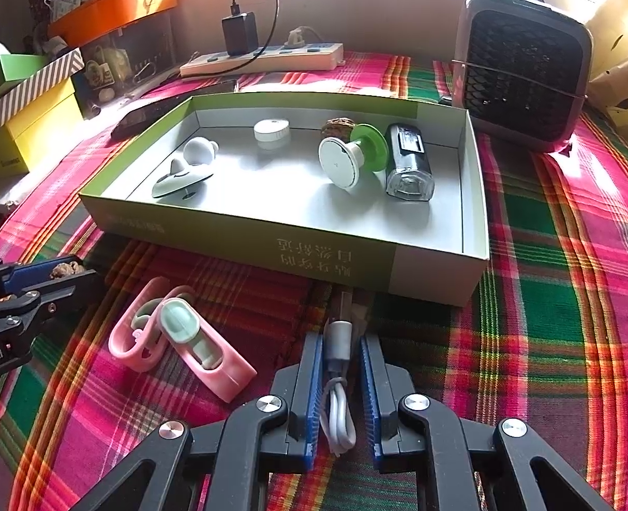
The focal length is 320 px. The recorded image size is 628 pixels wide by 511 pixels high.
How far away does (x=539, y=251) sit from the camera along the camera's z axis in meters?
0.151

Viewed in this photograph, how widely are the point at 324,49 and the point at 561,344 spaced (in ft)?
1.420

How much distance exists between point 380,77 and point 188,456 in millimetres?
409

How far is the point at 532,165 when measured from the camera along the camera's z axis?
0.680ft

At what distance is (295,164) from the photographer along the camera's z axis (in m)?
0.218

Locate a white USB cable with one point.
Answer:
[338,398]

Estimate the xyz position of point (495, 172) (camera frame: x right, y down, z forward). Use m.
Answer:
(0.132, -0.062, 0.202)

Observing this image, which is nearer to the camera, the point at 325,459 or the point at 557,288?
the point at 325,459

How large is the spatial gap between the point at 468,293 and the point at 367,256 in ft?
0.157

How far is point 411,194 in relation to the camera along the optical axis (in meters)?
0.179

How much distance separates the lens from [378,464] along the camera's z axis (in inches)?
2.48

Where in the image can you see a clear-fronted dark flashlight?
(408, 168)

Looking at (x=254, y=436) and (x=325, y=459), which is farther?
(x=325, y=459)

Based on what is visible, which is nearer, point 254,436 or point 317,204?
point 254,436

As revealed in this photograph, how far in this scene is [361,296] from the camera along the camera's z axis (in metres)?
0.146

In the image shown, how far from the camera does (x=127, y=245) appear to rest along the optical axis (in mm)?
185

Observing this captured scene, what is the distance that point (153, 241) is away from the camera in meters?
0.177

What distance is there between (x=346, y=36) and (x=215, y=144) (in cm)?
40.7

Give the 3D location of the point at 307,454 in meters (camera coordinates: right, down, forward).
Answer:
(-0.002, 0.047, 0.064)
